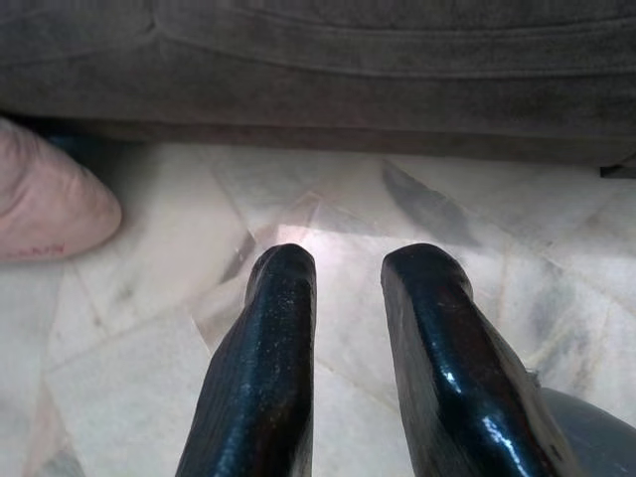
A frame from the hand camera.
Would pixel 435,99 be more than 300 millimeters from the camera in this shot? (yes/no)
yes
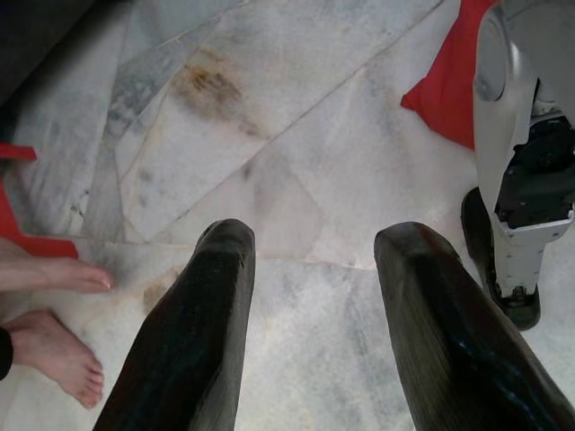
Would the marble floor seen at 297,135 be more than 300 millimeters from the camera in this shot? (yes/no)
yes
